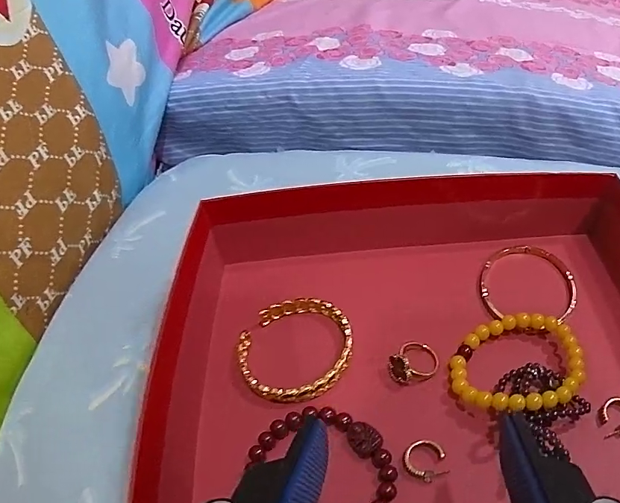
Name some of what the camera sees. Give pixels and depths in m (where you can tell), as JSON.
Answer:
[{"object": "yellow bead bracelet", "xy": [571, 342]}, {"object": "dark red bead bracelet", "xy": [366, 439]}, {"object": "red tray", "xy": [389, 193], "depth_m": 0.243}, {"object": "rose bangle", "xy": [489, 282]}, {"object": "gold cuff", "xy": [345, 342], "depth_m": 0.215}, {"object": "dark purple strand", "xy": [547, 419]}]

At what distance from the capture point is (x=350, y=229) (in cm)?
25.9

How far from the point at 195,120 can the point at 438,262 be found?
287 mm

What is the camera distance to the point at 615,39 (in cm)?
45.9

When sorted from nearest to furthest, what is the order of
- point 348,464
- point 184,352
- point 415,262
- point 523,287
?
point 348,464, point 184,352, point 523,287, point 415,262

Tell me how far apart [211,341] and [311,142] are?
0.228 m

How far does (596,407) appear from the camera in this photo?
172 millimetres

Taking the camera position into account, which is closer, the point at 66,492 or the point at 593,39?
the point at 66,492

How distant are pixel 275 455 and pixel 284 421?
0.052 ft

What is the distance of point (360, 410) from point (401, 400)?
1.9cm

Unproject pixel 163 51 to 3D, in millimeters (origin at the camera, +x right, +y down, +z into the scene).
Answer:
(-157, -202, 421)

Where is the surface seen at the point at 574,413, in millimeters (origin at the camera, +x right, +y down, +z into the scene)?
(112, 69, 164)

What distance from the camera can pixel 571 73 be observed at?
1.213ft

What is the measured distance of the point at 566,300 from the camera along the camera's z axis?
0.219 m

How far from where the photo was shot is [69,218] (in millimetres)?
296

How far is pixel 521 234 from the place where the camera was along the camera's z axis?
0.255m

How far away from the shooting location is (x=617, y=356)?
188mm

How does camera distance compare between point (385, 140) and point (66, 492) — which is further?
point (385, 140)
